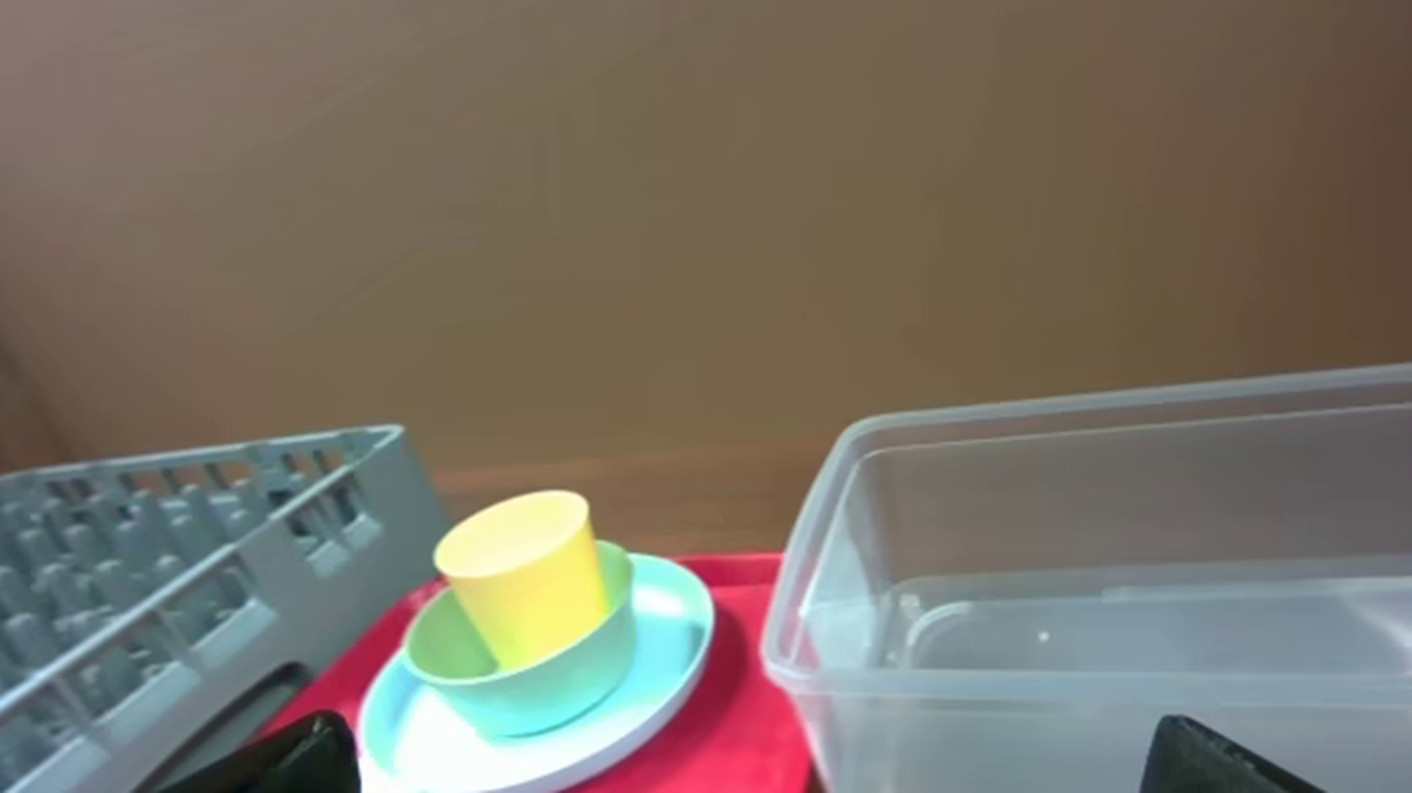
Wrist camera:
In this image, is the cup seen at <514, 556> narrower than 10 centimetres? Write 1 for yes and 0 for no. 1
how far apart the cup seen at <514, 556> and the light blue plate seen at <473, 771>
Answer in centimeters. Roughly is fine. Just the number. 10
